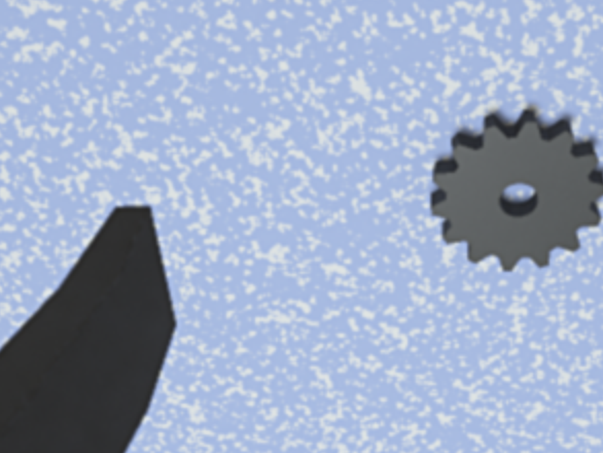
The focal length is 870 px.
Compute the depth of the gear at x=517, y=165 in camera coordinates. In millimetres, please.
217mm
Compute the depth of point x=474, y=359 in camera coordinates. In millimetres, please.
266mm
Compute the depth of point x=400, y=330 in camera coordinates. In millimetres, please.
263mm
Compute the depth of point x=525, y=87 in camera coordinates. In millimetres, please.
213mm
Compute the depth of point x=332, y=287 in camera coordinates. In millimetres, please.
256mm
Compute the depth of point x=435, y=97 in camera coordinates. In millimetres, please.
217mm
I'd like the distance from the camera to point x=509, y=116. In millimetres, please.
218mm
